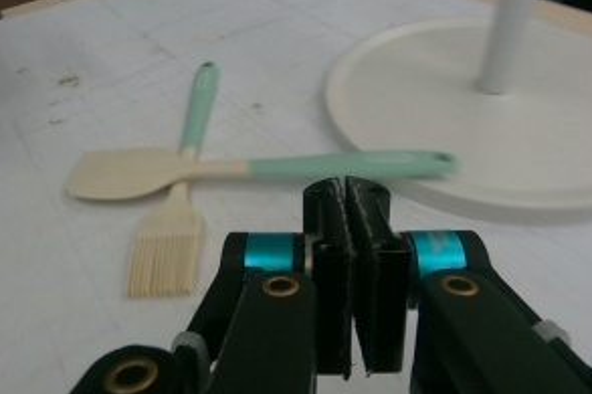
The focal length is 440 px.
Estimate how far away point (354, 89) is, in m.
0.280
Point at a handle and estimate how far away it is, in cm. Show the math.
Pixel: (366, 164)
Edges: (249, 164), (455, 164)
Size in pixels = 455 - 249 = 206 px
True size: about 10.6 cm
Distance = focal length * true size / size in pixels = 440 * 10.6 / 206 = 22.6 cm
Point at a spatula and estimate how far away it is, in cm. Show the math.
Pixel: (116, 174)
Edges: (69, 177), (450, 153)
Size in pixels = sqrt((450 - 69)^2 + (177 - 153)^2) = 382 px
True size: about 20.9 cm
Distance = focal length * true size / size in pixels = 440 * 20.9 / 382 = 24.1 cm
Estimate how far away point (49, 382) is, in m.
0.167
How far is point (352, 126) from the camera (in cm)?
25.2
